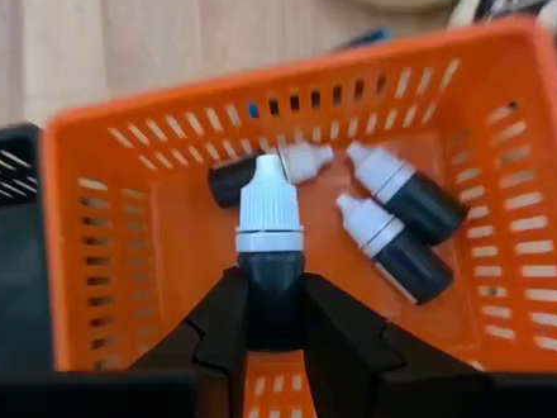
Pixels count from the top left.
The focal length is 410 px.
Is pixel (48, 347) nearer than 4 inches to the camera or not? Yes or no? no
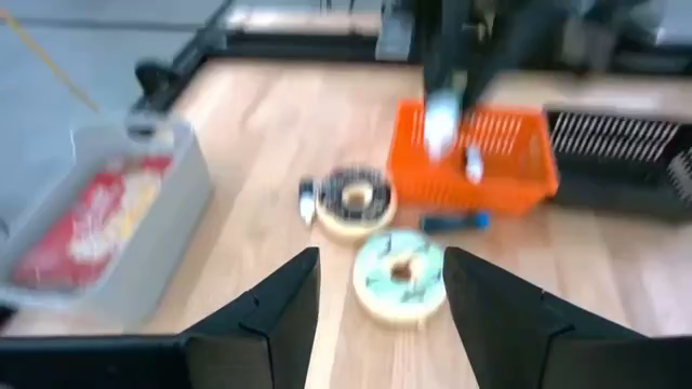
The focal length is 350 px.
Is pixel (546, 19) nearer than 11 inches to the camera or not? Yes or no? yes
